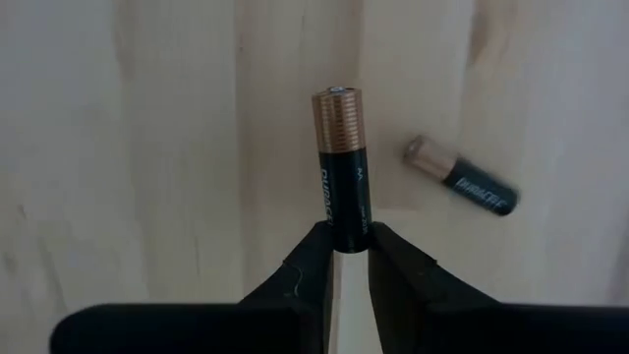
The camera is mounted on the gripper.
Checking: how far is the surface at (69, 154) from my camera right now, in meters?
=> 0.134 meters
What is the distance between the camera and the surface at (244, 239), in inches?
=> 5.7 inches
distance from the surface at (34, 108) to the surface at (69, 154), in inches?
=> 0.9 inches
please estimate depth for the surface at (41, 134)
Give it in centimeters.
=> 13.2 centimeters
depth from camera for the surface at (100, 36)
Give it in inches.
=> 4.8 inches
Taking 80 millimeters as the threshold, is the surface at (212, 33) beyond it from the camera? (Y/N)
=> Y
